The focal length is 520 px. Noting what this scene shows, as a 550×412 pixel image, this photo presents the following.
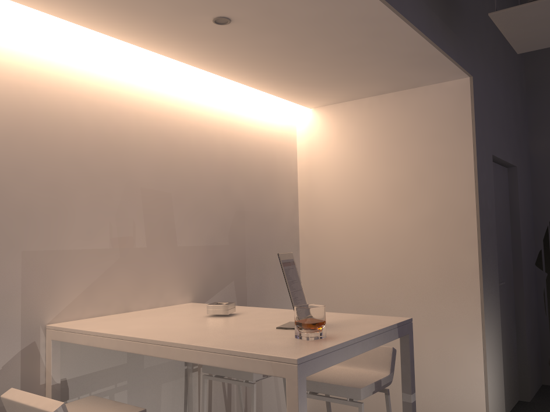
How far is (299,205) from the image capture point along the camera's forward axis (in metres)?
4.45

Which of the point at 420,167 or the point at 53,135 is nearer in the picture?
the point at 53,135

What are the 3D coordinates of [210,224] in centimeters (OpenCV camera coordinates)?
(-45, 13, 355)

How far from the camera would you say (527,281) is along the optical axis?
15.6 feet

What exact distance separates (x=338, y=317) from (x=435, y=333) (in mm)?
1465

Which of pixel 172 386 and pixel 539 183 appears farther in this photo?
pixel 539 183

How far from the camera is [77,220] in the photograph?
274 cm

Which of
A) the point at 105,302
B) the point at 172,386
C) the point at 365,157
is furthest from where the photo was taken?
the point at 365,157

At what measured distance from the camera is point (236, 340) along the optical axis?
6.69 feet

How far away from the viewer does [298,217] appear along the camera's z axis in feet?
14.6

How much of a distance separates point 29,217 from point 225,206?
1434 millimetres

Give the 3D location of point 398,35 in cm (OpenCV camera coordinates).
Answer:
(69, -95, 287)

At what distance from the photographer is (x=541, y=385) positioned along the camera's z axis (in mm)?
5018

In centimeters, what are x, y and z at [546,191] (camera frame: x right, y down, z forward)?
(270, -15, 511)

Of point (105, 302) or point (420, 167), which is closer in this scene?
point (105, 302)

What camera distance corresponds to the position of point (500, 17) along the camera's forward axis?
2661 millimetres

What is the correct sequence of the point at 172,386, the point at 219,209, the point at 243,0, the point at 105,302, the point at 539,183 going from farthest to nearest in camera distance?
the point at 539,183 > the point at 219,209 > the point at 172,386 > the point at 105,302 > the point at 243,0

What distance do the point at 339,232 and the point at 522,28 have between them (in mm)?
2010

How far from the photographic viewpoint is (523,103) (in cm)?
511

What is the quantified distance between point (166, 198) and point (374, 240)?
168 centimetres

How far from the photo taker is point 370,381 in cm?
264

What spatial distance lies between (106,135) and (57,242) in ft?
2.19

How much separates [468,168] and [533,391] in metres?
2.47
